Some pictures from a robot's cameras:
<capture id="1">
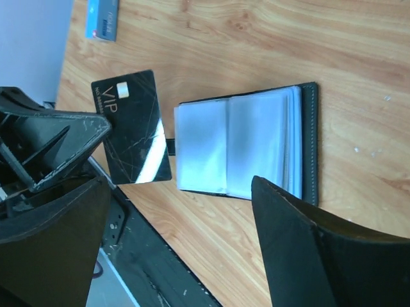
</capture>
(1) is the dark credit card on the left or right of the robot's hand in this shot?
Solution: Left.
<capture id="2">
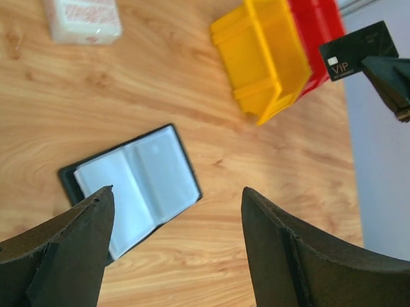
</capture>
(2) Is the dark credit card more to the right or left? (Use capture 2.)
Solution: Right.
